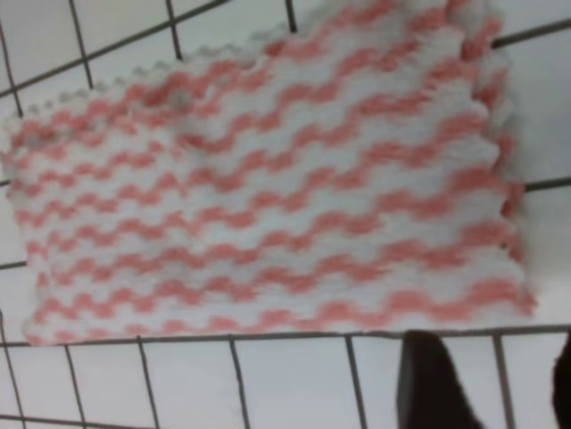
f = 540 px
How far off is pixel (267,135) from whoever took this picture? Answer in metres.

~0.184 m

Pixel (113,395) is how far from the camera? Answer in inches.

~9.8 in

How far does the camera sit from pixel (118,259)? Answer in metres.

~0.216 m

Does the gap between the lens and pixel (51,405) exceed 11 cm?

Yes

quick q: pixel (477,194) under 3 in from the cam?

No

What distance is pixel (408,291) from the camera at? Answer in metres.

~0.159 m

